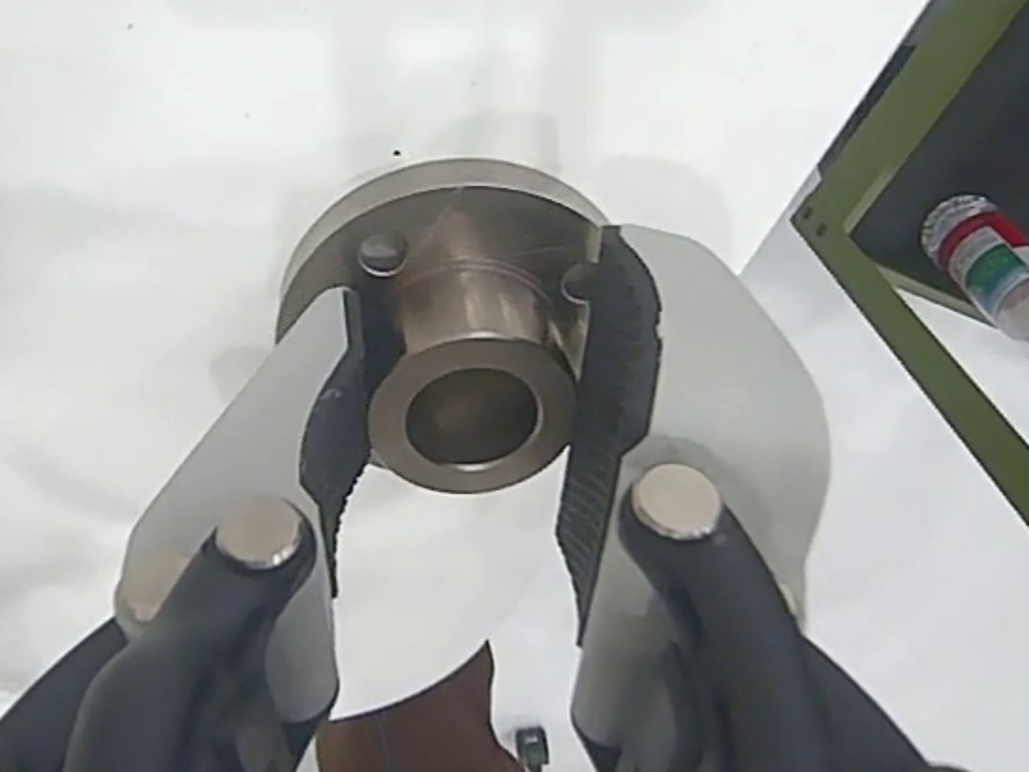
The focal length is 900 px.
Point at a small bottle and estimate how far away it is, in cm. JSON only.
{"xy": [1022, 292], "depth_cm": 65.0}
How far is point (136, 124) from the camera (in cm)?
11.6
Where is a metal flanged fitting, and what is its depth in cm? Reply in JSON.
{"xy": [462, 258], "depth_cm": 11.8}
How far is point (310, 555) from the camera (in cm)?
8.5
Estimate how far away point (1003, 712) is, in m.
1.50
